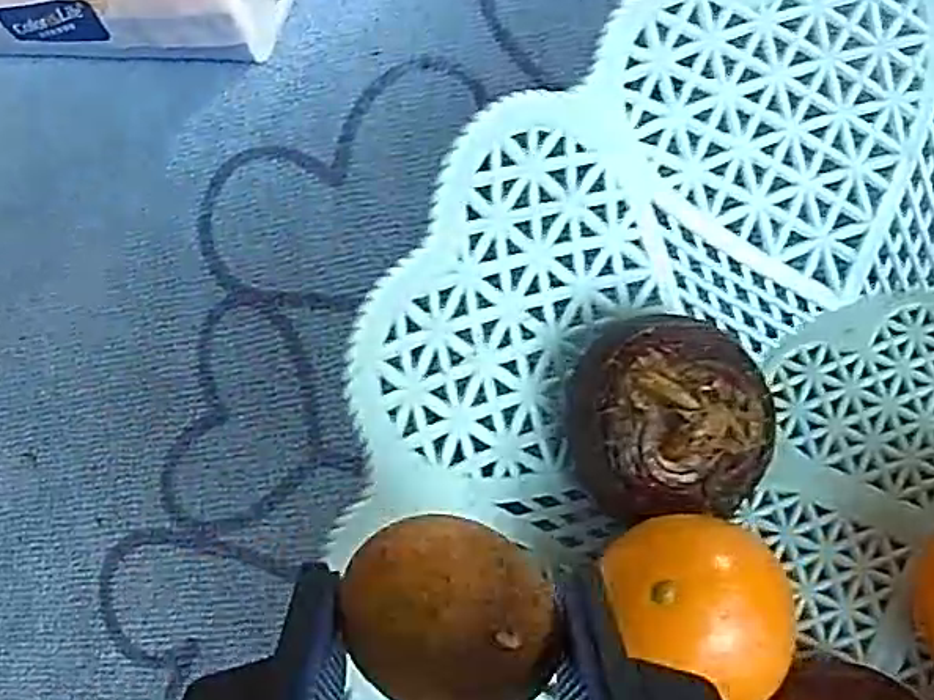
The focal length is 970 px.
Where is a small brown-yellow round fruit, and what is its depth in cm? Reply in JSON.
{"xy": [448, 612], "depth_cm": 11.0}
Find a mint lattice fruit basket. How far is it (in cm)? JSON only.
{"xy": [893, 164], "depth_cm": 18.2}
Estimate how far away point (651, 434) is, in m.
0.16
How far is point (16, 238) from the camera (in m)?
0.25
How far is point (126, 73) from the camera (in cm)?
25.6
